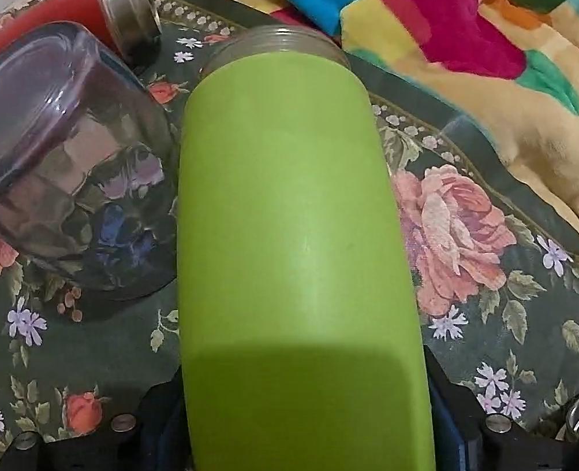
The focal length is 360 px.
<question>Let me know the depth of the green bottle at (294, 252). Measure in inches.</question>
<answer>2.8 in</answer>
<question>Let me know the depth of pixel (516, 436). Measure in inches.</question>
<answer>2.4 in</answer>
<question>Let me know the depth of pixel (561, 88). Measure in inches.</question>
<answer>11.1 in</answer>
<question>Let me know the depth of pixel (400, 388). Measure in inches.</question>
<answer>2.6 in</answer>
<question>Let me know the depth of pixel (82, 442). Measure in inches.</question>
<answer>2.5 in</answer>
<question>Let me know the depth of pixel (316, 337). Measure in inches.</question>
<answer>2.6 in</answer>
